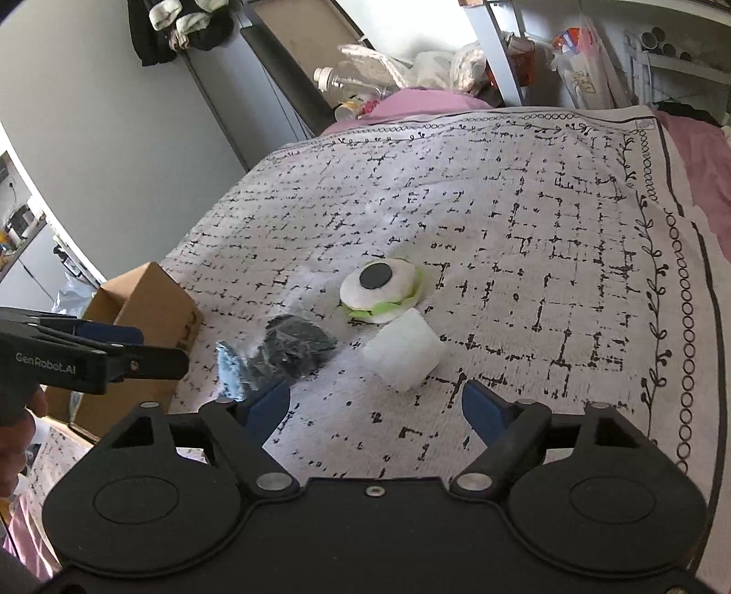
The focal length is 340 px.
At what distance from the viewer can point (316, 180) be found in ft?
1.665

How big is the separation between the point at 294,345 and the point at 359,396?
0.192 feet

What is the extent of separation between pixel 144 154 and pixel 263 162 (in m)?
1.000

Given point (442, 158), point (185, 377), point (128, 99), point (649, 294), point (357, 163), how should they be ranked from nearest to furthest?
point (649, 294), point (185, 377), point (442, 158), point (357, 163), point (128, 99)

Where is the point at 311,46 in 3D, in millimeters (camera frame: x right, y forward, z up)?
(-182, 751, 720)

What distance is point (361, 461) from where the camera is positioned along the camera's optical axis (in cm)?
18.9

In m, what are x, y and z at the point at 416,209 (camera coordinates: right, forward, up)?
(0.042, 0.344, 0.096)

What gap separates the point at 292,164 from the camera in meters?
0.580

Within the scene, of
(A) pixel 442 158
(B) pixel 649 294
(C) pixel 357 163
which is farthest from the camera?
(C) pixel 357 163

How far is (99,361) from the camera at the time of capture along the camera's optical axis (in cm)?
12.3

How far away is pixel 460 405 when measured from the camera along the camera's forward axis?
19.3 cm

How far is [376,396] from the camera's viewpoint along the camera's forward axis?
0.707 ft

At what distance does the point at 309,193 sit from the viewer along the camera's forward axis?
49.0 cm

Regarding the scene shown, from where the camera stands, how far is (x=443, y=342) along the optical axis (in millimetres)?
225

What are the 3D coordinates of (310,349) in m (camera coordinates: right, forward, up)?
(-0.046, 0.235, -0.034)

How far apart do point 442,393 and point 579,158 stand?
1.008ft

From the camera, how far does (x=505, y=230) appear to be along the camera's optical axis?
27.4 centimetres

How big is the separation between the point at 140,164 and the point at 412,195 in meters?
1.447

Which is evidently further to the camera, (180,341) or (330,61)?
(330,61)

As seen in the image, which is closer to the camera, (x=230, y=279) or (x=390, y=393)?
(x=390, y=393)

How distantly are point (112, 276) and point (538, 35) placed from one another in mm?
1800

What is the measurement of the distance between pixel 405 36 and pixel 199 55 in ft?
3.393

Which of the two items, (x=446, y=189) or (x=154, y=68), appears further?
(x=154, y=68)
